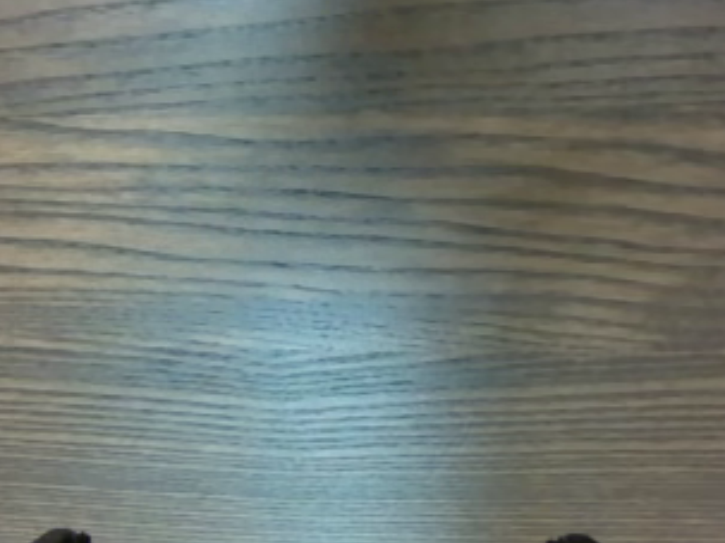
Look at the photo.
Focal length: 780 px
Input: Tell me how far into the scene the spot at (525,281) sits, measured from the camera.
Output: Roughly 220 millimeters.
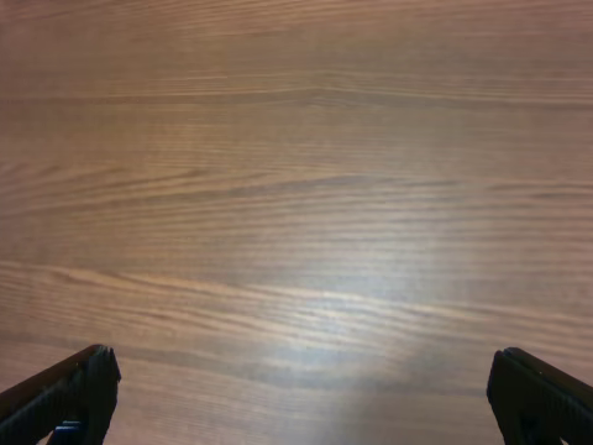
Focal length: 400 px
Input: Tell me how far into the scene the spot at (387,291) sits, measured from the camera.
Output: Roughly 376 millimeters.
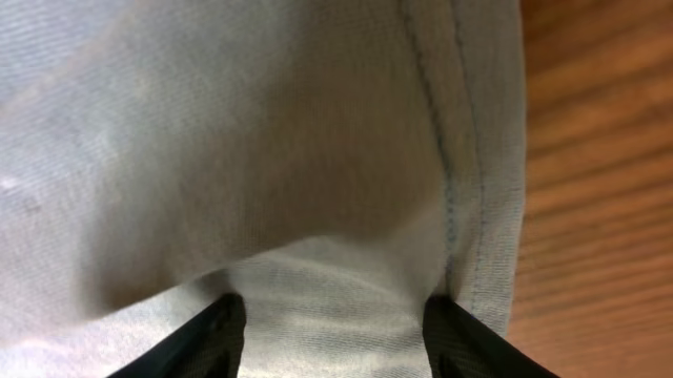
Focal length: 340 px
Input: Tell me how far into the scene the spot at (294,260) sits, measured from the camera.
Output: Roughly 79 millimeters.
